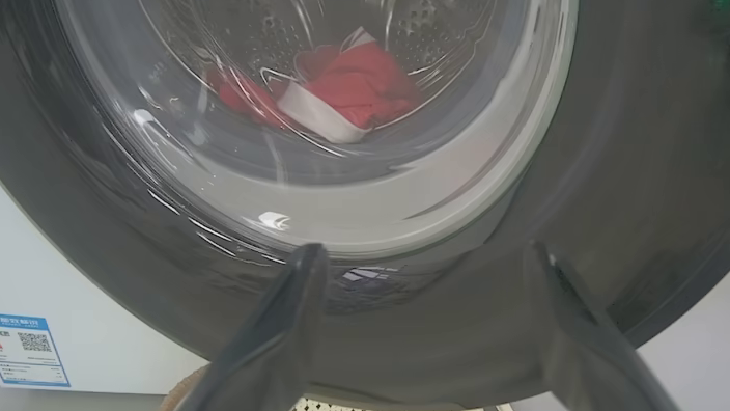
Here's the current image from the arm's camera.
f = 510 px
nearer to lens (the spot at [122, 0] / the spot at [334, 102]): the spot at [122, 0]
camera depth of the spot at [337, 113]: 47.4 centimetres
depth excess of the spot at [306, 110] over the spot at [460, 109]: 6.4 centimetres
